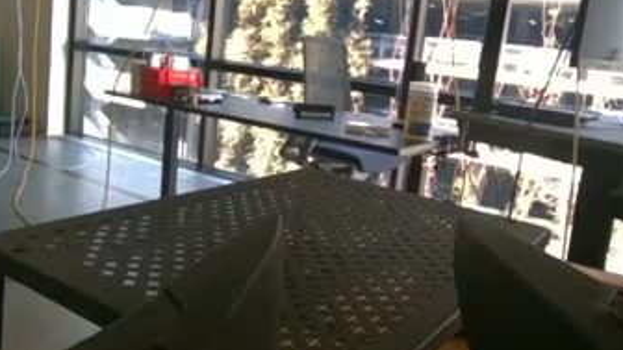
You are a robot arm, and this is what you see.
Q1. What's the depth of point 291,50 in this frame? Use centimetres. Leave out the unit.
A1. 379.4

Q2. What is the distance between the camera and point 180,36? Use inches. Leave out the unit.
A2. 165.7

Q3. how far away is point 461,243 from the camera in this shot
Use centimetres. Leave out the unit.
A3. 10.3

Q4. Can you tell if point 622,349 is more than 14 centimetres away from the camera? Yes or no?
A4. no

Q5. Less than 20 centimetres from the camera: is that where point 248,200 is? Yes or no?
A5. no

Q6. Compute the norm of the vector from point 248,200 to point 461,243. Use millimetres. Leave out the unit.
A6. 353

